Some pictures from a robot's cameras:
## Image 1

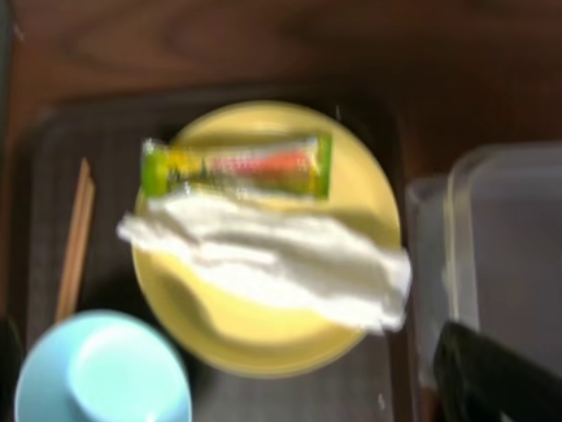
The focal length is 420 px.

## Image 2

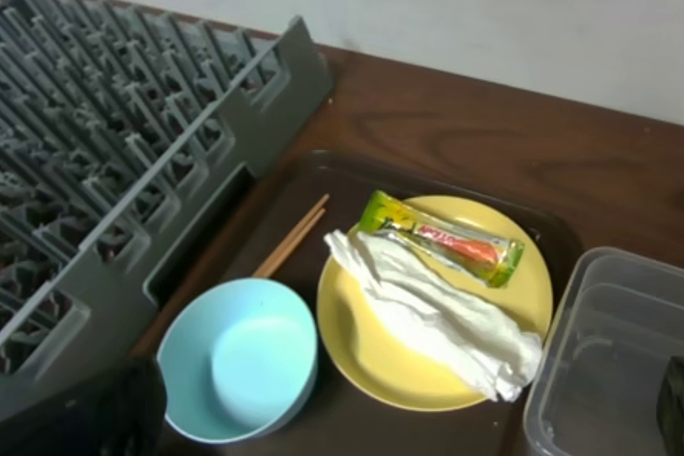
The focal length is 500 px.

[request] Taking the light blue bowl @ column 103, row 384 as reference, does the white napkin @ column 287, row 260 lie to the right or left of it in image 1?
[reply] Right.
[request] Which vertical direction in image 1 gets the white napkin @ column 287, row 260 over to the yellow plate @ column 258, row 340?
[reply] Down.
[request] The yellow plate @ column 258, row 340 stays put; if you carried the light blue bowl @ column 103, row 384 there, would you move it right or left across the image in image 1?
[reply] Right.
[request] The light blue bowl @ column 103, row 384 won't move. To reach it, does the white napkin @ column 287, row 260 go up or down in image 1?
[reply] Down.
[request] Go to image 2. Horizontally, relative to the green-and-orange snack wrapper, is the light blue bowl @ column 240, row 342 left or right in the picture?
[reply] Left.
